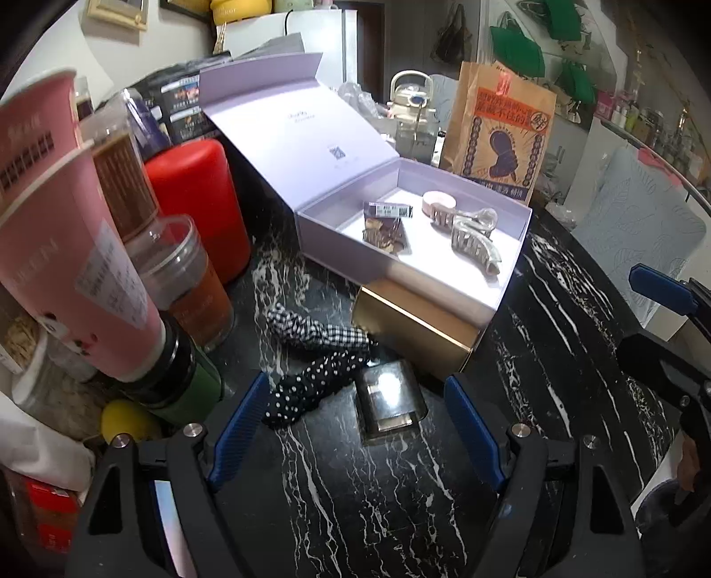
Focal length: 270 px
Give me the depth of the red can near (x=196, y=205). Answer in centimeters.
About 20.9 cm from the camera.
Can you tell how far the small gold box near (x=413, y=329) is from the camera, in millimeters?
The camera is 203 mm from the small gold box near (x=413, y=329).
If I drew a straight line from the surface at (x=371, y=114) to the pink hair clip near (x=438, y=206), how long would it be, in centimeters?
Estimated: 28.7 cm.
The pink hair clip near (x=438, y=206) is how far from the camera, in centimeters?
Its depth is about 33.8 cm.
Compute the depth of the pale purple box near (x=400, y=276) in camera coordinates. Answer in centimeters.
Around 24.2 cm.
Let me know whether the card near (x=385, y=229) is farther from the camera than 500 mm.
no
